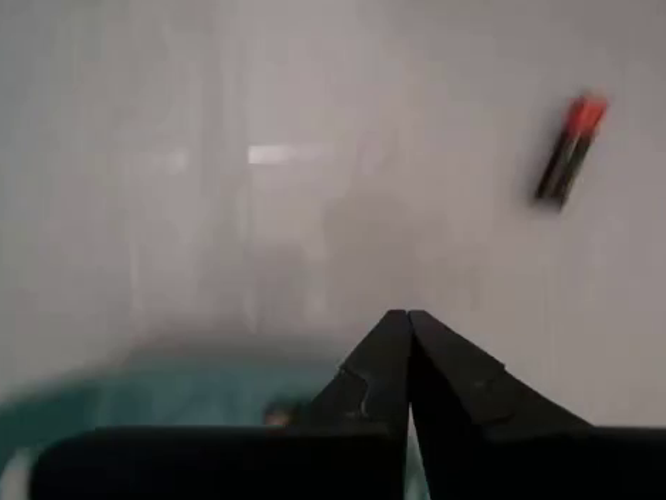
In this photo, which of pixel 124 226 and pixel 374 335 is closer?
pixel 374 335

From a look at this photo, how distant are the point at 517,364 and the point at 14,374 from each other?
0.228m

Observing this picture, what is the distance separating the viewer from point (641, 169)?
193mm

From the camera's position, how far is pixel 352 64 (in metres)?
0.199

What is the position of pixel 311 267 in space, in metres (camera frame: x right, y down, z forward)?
(-0.009, 0.008, 0.205)

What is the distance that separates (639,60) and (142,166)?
0.725ft

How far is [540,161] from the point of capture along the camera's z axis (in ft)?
0.641

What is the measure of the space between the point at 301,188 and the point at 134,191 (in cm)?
7.4

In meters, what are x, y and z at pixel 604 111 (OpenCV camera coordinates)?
(0.117, -0.060, 0.192)

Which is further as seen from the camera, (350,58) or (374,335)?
(350,58)

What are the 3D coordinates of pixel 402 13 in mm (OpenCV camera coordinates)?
(30, -102, 196)

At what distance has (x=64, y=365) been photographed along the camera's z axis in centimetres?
21.5

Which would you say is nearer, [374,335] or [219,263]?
[374,335]

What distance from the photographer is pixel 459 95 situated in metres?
0.197

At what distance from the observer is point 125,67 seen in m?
0.206

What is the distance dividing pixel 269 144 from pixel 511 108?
0.106 m

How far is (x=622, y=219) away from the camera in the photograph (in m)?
0.194

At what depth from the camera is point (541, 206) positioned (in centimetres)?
19.6

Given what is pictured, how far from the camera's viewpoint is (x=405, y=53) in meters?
0.197

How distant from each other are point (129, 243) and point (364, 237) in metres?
0.104

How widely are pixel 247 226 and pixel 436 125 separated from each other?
3.67 inches
